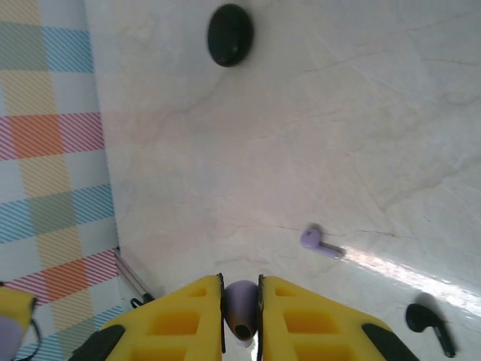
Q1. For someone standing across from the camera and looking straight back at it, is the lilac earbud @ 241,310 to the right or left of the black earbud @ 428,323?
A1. right

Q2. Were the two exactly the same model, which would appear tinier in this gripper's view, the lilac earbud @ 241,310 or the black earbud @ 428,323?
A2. the black earbud

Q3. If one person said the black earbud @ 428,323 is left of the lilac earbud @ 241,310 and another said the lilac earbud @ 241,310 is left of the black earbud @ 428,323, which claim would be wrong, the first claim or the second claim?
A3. the first claim

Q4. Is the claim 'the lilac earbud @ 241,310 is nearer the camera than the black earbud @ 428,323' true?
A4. yes

